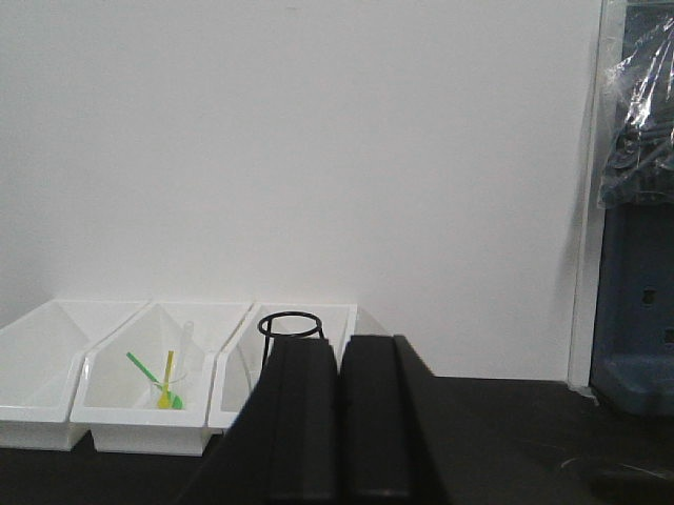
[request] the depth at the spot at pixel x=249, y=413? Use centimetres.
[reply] 8.7cm.
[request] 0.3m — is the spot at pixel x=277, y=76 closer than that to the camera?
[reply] No.
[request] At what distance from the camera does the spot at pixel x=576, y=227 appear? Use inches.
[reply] 28.6in.
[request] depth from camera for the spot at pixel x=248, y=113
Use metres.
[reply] 0.727m.
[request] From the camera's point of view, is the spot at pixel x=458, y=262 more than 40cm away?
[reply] Yes.
